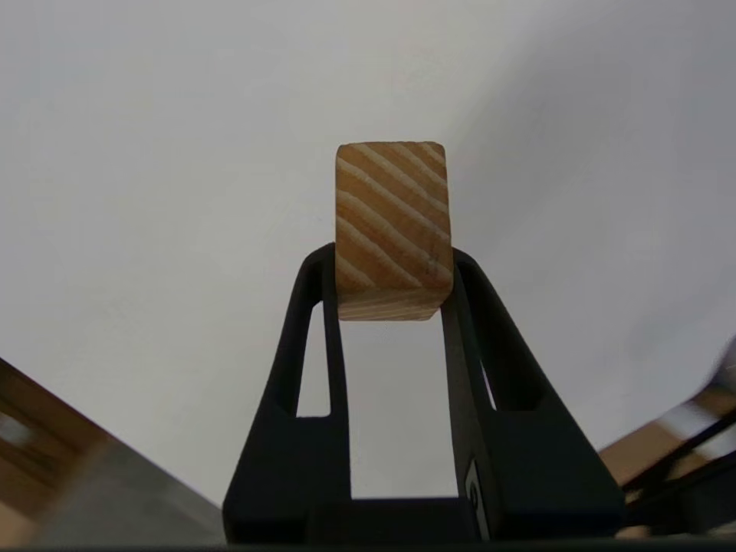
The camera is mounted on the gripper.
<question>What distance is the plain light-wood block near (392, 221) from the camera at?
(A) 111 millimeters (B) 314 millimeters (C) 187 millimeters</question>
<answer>A</answer>
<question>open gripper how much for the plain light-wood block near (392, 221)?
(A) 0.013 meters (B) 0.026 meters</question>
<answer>B</answer>
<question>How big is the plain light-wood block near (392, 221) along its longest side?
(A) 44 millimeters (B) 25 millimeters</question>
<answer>A</answer>
